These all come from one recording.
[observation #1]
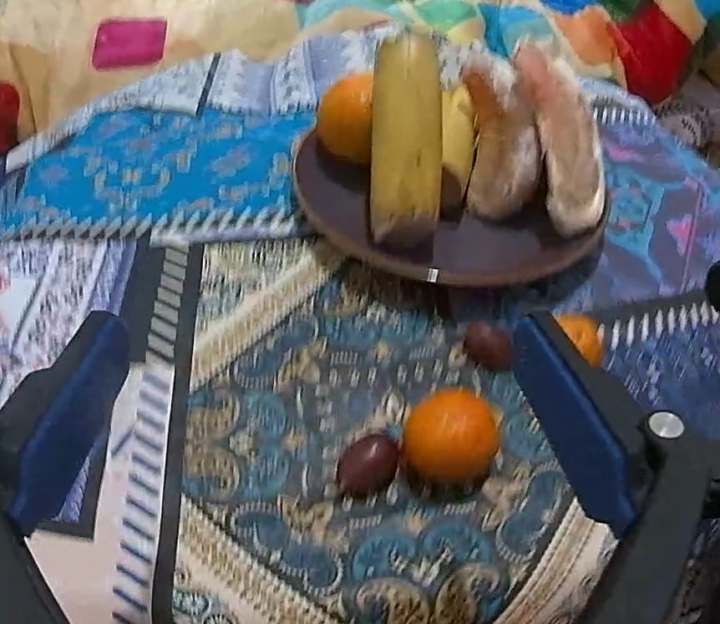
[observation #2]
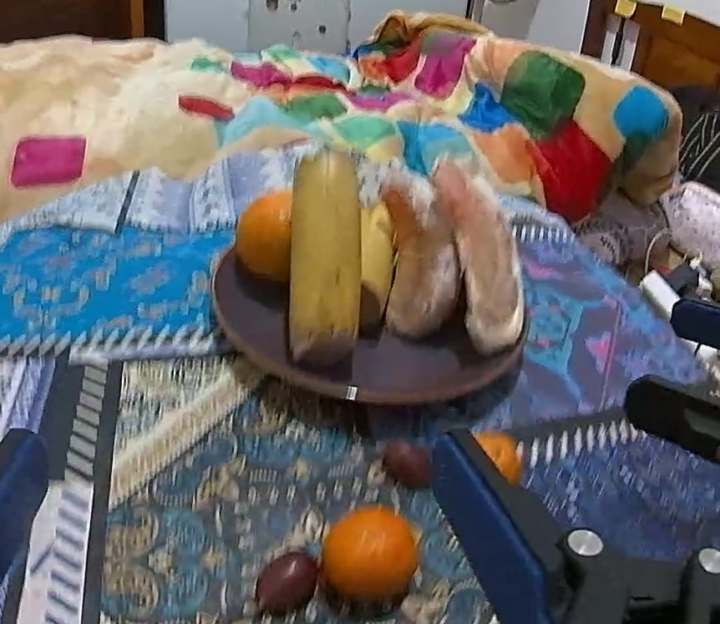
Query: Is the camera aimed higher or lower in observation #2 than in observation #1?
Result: higher
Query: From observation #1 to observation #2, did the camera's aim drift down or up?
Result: up
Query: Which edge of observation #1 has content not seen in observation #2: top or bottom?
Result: bottom
